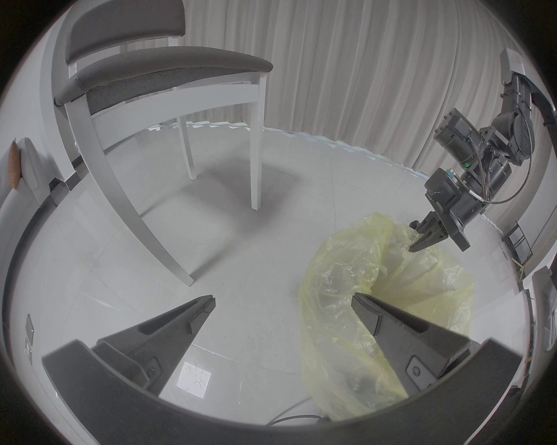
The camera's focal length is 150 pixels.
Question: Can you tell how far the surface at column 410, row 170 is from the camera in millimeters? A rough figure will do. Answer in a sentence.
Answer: The camera is separated from the surface at column 410, row 170 by 1143 mm.

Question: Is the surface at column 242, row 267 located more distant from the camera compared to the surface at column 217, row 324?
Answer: yep

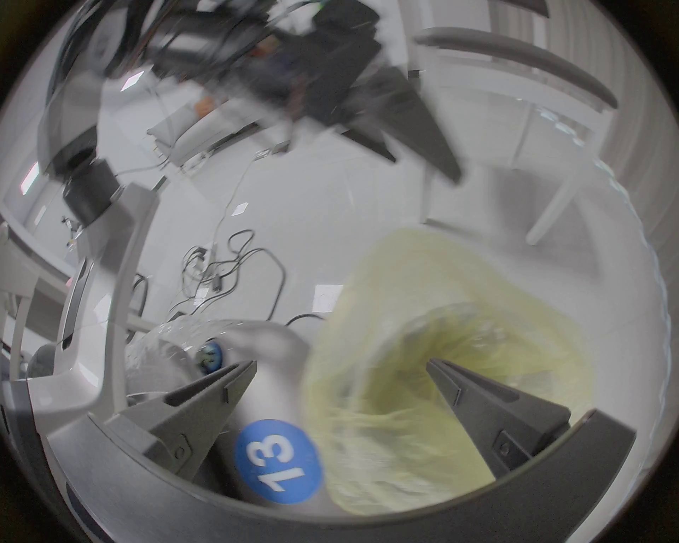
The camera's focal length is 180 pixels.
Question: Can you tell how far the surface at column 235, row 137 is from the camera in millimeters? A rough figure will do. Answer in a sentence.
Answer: The camera is separated from the surface at column 235, row 137 by 1739 mm.

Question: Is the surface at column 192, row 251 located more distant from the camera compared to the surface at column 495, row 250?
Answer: yep

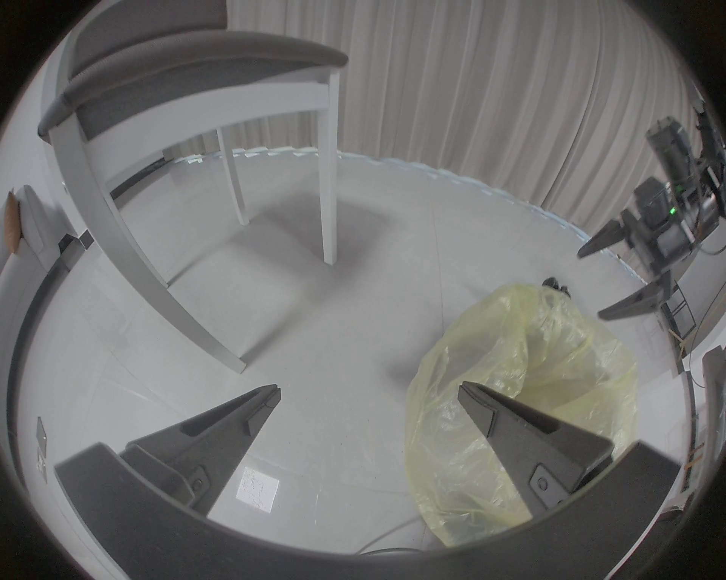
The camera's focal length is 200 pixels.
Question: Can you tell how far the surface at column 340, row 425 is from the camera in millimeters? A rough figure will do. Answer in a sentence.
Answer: The camera is separated from the surface at column 340, row 425 by 289 mm.

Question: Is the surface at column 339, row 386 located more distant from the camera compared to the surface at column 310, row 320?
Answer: nope

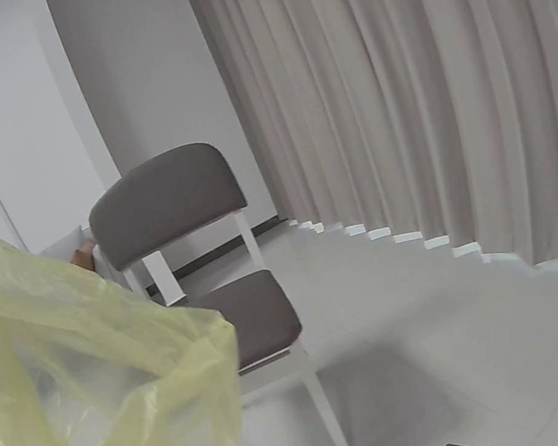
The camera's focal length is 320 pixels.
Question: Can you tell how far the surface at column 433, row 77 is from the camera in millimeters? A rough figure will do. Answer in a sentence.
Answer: The camera is separated from the surface at column 433, row 77 by 1165 mm.

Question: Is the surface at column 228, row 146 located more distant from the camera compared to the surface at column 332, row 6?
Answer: yep

